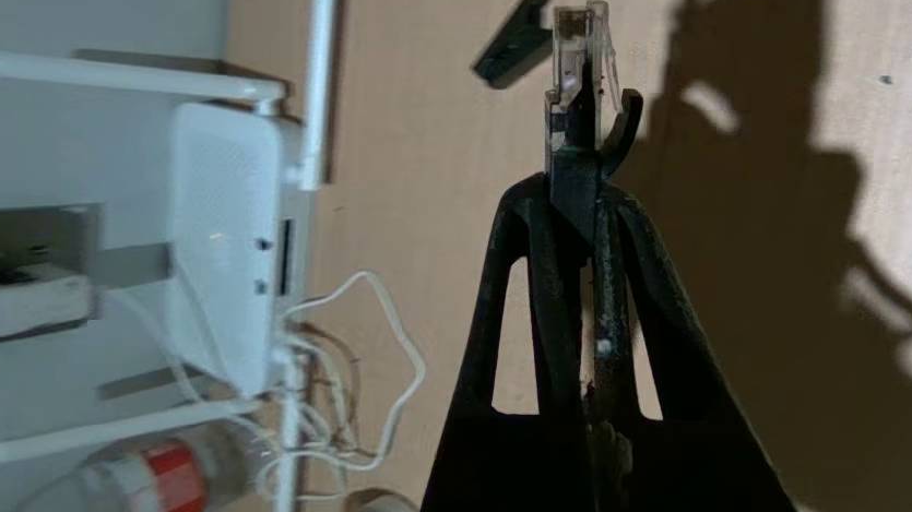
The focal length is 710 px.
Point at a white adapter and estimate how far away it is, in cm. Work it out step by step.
Pixel: (13, 301)
Edge pixels: (16, 268), (27, 330)
Apparent size = √((27 - 16)² + (330 - 268)²) = 63 px
Actual size ≈ 4.1 cm
Distance from the camera = focal length · actual size / apparent size = 710 · 4.1 / 63 = 46.2 cm
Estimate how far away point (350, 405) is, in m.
0.526
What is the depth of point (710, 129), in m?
0.352
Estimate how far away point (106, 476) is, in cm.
49.1
